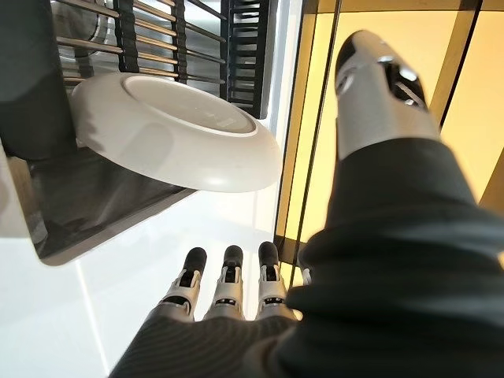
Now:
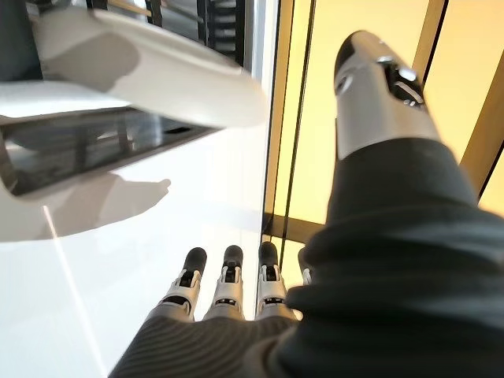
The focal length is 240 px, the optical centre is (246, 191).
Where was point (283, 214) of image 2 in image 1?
[294, 238]
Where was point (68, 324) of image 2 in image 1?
[93, 353]
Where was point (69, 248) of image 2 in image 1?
[101, 284]
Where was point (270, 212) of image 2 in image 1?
[281, 235]
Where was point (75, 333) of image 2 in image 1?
[98, 361]
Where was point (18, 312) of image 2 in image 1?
[55, 344]
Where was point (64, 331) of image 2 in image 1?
[90, 359]
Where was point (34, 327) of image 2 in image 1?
[66, 357]
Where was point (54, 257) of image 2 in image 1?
[89, 293]
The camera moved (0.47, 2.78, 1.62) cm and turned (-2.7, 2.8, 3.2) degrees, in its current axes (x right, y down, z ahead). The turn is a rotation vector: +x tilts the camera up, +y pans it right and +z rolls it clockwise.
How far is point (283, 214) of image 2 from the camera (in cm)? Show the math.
Match in image 1: (294, 238)
Lens distortion: small
With the camera's turn undone = (294, 238) rotated by (2.7, -2.8, -3.2) degrees = (284, 224)
Shift in y = 224 - 214 = 10 px
Pixels from centre = 224 - 191 = 33 px
Depth = (focal length × move down - pixels from centre × move ahead) / shift = (240 × 2.78 - 33 × 1.62) / 10 = (667.2 - 53.46) / 10 = 613.74 / 10 = 61.4 cm
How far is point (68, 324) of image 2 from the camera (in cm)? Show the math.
Match in image 1: (93, 353)
Lens distortion: small
With the camera's turn undone = (93, 353) rotated by (2.7, -2.8, -3.2) degrees = (90, 350)
Shift in y = 350 - 324 = 26 px
Pixels from centre = 350 - 191 = 159 px
Depth = (focal length × move down - pixels from centre × move ahead) / shift = (240 × 2.78 - 159 × 1.62) / 26 = (667.2 - 257.58) / 26 = 409.62 / 26 = 15.8 cm
